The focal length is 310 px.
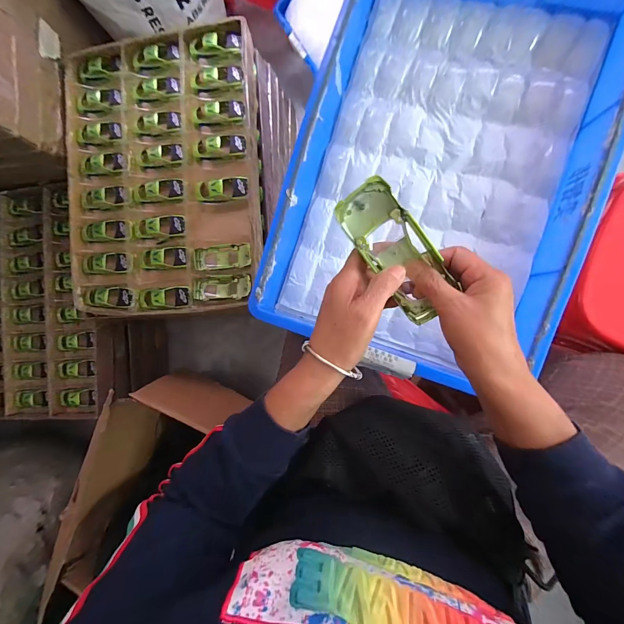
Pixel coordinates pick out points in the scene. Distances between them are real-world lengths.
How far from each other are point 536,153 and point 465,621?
1.675 feet

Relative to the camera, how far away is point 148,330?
97.2cm

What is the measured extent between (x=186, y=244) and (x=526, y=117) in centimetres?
65.2

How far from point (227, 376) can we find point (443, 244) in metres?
0.802

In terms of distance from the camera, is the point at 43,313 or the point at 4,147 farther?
the point at 4,147

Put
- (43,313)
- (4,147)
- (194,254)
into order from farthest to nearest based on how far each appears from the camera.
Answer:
(4,147) → (43,313) → (194,254)

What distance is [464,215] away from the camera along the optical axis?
0.442 meters

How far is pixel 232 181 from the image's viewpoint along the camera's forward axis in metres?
0.698

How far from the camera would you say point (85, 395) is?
86.2 centimetres

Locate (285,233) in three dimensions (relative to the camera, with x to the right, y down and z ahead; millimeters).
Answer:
(-41, -123, 488)

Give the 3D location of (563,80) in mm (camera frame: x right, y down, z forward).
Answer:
(349, -321, 433)

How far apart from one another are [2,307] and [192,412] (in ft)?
2.007

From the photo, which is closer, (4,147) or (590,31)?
(590,31)

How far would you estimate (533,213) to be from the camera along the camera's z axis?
1.402 feet

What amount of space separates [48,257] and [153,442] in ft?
2.006

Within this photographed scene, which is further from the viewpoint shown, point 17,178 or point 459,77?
point 17,178

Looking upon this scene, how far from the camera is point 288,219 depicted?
1.609 feet

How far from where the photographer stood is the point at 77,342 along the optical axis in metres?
0.857

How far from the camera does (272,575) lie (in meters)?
0.203

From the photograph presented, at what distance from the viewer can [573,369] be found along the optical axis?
0.453 metres

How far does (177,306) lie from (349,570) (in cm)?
62.8

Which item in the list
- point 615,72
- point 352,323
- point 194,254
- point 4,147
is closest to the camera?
point 352,323

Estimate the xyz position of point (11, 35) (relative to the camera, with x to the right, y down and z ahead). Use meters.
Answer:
(-0.631, -0.583, 0.650)
